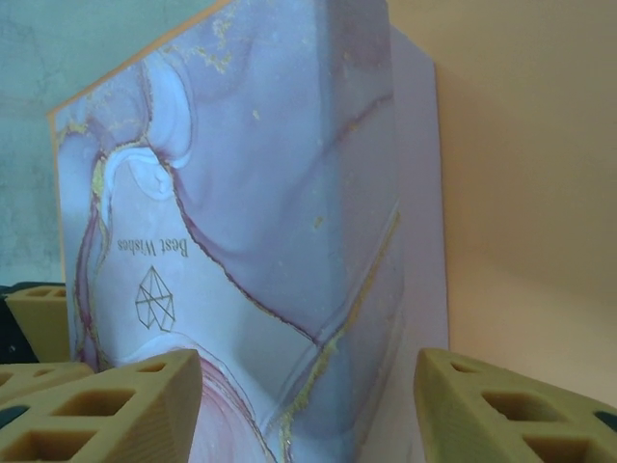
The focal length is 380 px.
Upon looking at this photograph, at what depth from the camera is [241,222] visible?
0.095 metres

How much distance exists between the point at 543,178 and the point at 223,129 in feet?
0.308

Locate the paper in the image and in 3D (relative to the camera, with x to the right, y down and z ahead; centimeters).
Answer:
[521, 145], at (6.6, -2.6, 11.6)

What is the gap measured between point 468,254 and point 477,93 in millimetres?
53

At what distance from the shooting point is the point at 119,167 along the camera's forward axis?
13.3 cm

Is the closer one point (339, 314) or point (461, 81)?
point (339, 314)

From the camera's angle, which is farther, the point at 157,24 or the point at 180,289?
the point at 157,24

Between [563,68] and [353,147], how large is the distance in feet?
0.243

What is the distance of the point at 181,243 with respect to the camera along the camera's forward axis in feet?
0.365

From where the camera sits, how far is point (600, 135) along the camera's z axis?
0.340ft

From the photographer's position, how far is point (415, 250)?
4.52 inches

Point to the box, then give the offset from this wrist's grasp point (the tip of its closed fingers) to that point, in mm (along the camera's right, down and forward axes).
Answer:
[289,193], offset (-4, -42, -10)

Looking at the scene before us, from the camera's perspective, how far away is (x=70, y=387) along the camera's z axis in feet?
0.236

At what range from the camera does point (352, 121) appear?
8.3cm

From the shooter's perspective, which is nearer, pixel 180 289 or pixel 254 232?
pixel 254 232

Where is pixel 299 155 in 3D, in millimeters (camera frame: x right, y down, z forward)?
(-1, -16, 82)

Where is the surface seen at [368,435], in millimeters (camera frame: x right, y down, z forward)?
(14, 47, 86)

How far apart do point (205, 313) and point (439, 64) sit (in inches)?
4.41

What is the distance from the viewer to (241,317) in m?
0.097
